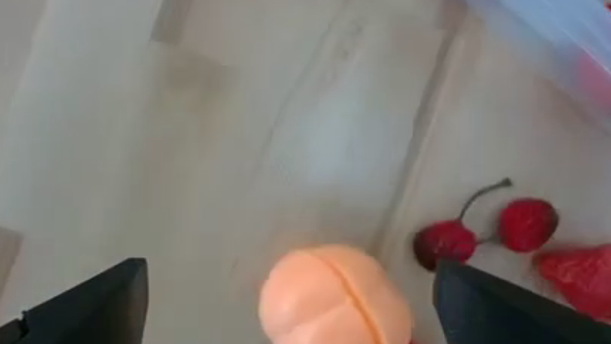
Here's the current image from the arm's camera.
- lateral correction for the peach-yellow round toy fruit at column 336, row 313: Right.
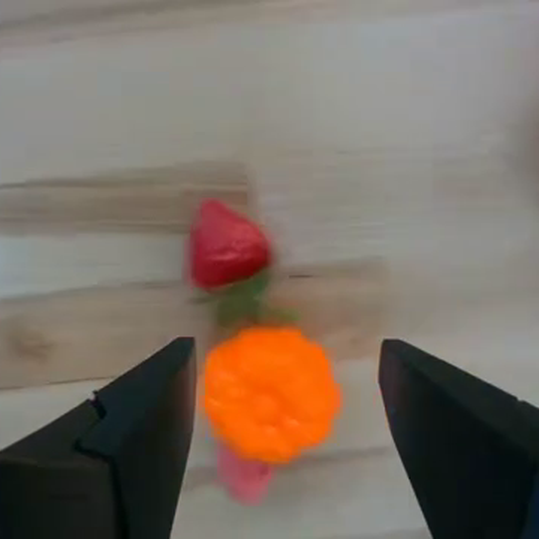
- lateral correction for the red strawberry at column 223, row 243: Left.
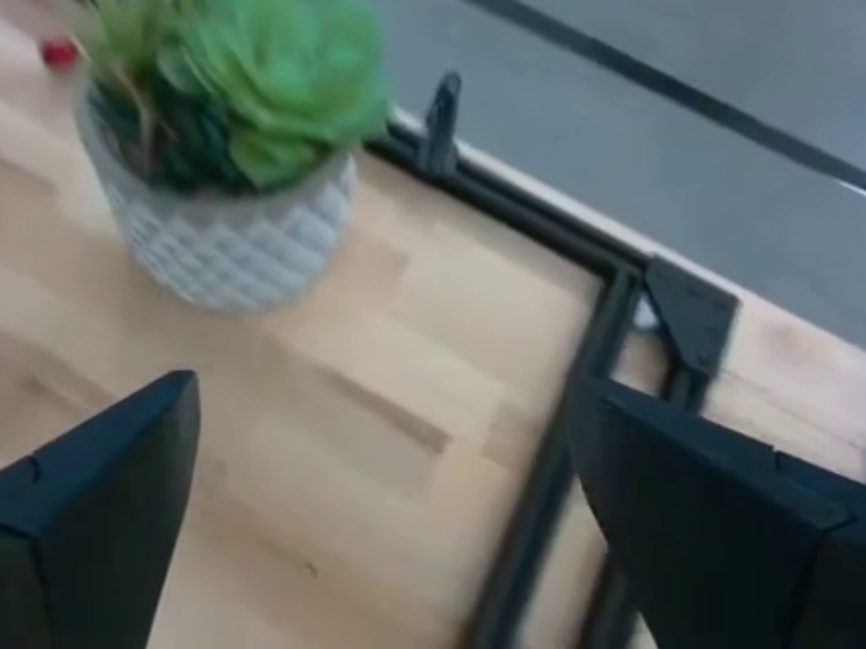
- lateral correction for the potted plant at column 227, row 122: Left.
